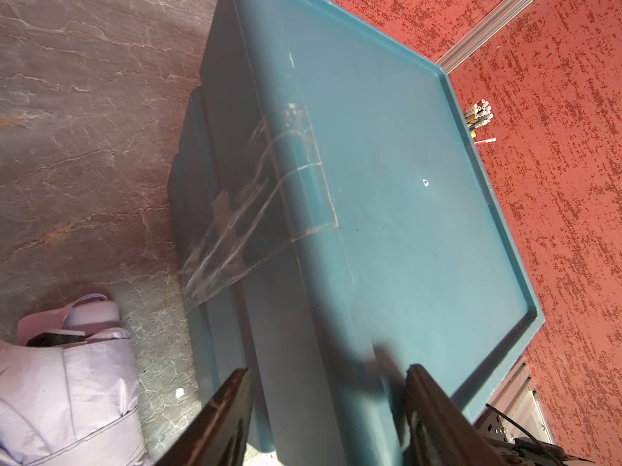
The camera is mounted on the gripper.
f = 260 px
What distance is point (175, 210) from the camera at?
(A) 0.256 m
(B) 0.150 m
(A) 0.256 m

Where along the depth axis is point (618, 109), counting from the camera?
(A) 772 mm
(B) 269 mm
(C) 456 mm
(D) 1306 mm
(C) 456 mm

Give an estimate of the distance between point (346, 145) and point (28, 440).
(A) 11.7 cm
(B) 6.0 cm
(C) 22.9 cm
(C) 22.9 cm

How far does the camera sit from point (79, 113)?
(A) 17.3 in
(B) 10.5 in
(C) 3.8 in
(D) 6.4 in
(B) 10.5 in

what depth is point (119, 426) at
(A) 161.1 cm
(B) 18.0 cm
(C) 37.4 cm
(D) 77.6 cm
(B) 18.0 cm

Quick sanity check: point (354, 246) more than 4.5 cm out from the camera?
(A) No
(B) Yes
(B) Yes

